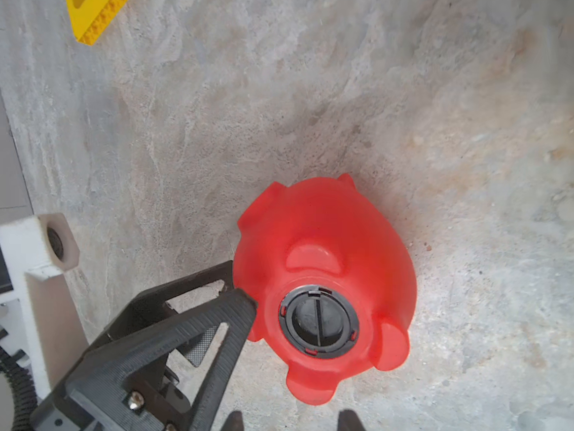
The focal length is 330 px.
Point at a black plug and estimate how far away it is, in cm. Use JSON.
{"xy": [318, 321], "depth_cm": 18.0}
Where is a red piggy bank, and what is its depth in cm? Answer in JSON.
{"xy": [334, 240], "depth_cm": 16.3}
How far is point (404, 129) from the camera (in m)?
0.232
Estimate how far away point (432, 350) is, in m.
0.252
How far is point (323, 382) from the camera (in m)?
0.188
